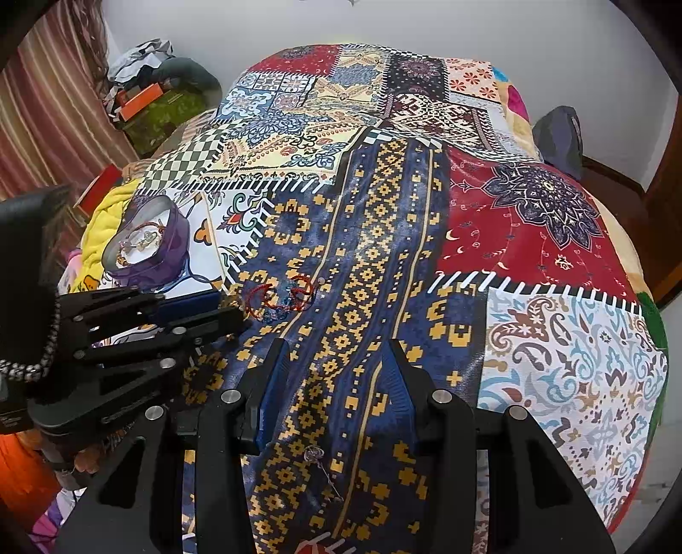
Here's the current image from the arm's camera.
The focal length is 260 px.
Input: What's the camera's distance to the point at (250, 298), in centimeters? Roughly is fine. Spell it out.
Output: eighteen centimetres
Input: Looking at this photo, what's the depth of the point at (158, 254), in centimeters? Roughly is fine. Spell it out.
Output: eighteen centimetres
Input: I need the depth offset of the point at (234, 192) relative to the point at (286, 331), please. Report lengths in centimeters. Roughly is fine. Spell it out.
Output: eight centimetres
Input: Hey, which is nearer the camera, the point at (469, 107) or the point at (226, 359)?
Output: the point at (226, 359)
Input: Estimate the true distance between the point at (158, 254) and the point at (234, 192). Report lengths in centimeters. Roughly is fine. Spell it out.
Output: ten centimetres
